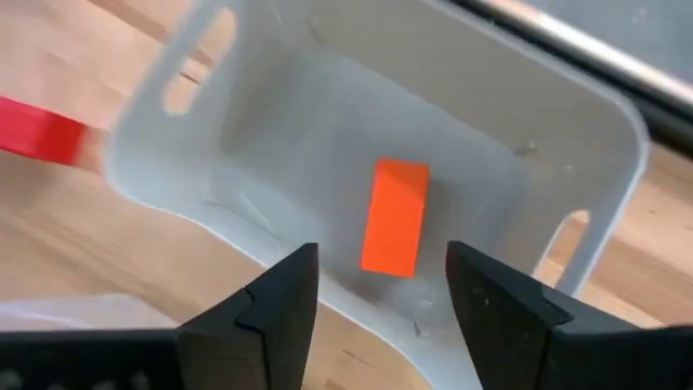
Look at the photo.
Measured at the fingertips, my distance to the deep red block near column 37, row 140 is 22 centimeters.
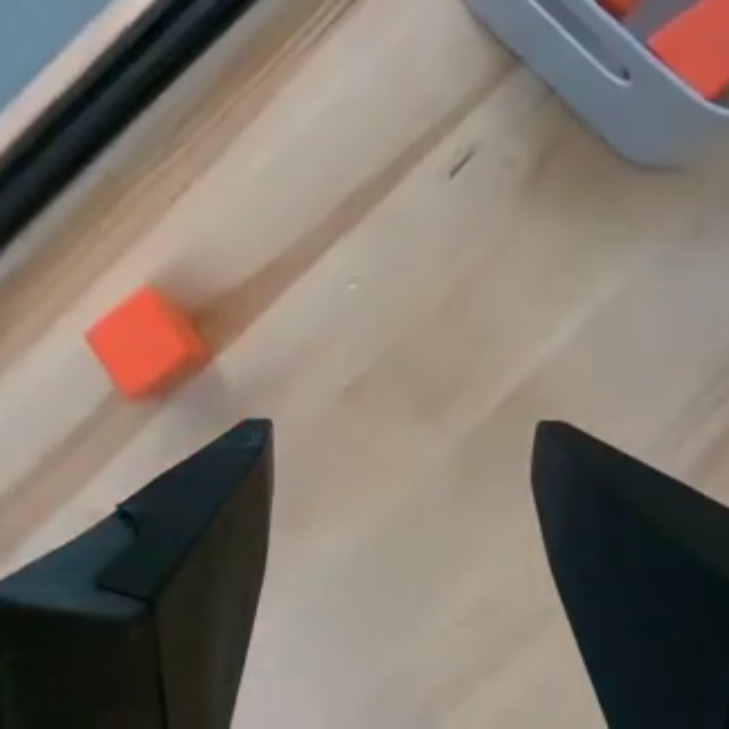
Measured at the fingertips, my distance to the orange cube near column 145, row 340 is 18 centimeters.
